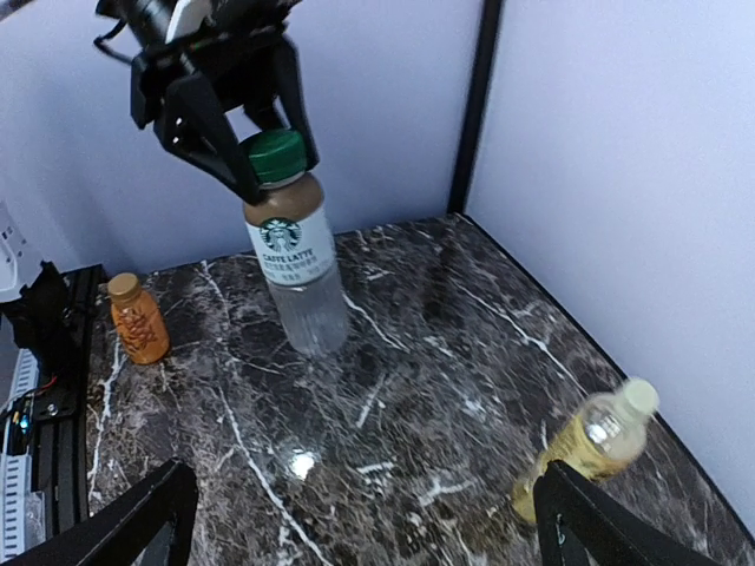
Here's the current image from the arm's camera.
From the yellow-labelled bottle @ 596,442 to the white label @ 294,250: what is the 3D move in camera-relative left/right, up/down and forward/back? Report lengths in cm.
21.3 to the left; 13.7 up; 0.5 back
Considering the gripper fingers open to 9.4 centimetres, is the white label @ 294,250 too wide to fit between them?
No
